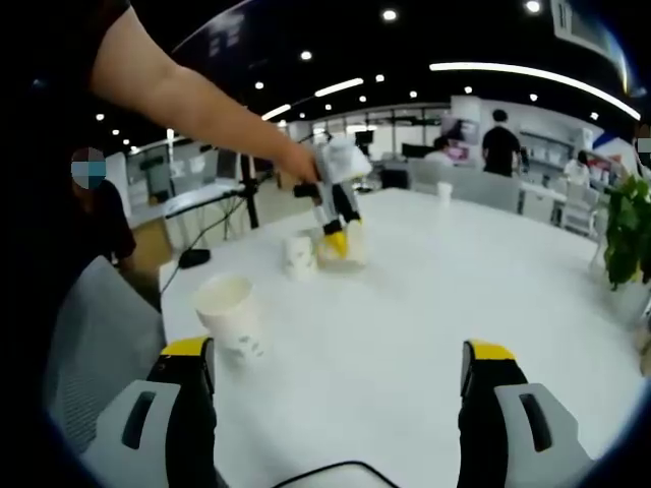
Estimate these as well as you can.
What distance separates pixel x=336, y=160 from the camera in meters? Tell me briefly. About 0.334 m from the camera.
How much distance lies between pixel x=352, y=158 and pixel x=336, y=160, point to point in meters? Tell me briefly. ~0.028 m
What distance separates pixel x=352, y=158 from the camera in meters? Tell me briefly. 0.339 m from the camera.
